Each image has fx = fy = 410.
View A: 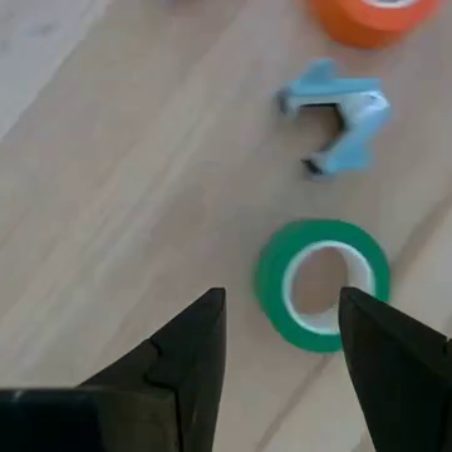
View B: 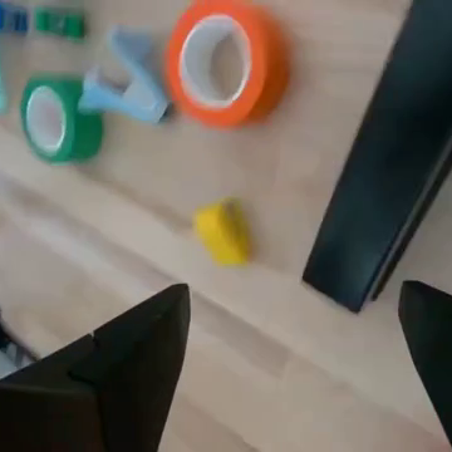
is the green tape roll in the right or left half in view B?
left
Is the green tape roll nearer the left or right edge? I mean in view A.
right
